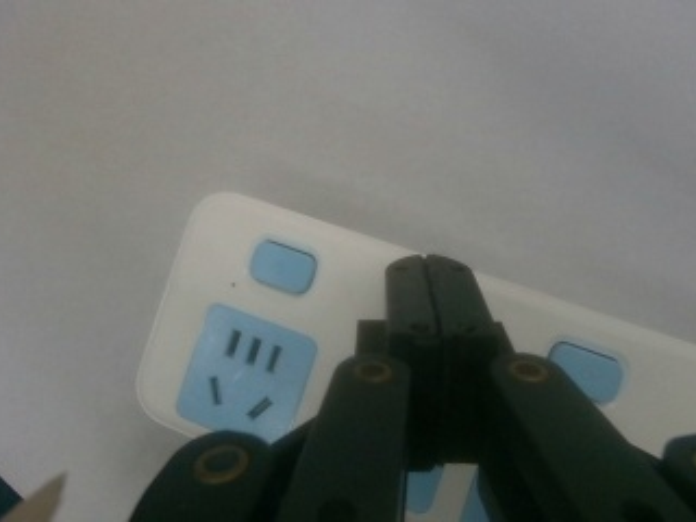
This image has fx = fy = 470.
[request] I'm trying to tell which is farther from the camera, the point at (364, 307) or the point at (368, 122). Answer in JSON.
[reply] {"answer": "point at (368, 122)"}
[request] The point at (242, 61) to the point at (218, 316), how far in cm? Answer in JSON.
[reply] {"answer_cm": 9.9}
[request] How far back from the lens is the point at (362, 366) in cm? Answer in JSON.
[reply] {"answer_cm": 7.3}
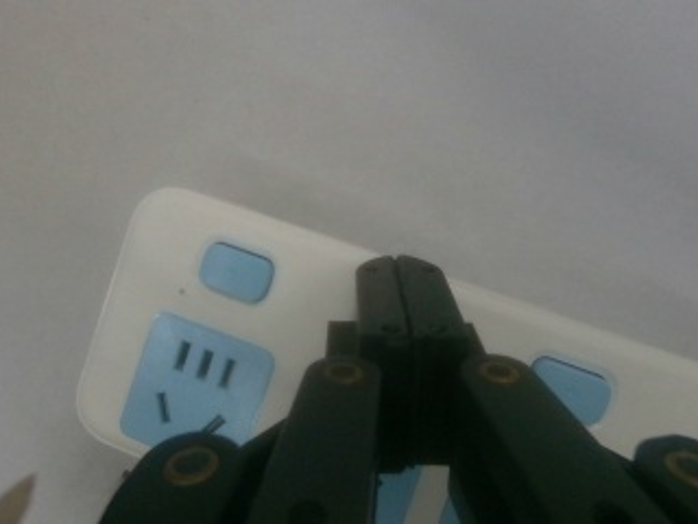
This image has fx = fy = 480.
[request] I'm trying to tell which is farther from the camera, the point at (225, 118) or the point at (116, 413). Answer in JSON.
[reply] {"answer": "point at (225, 118)"}
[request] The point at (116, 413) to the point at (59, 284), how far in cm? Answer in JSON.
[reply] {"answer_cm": 5.9}
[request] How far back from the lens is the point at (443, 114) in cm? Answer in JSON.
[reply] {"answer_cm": 15.3}
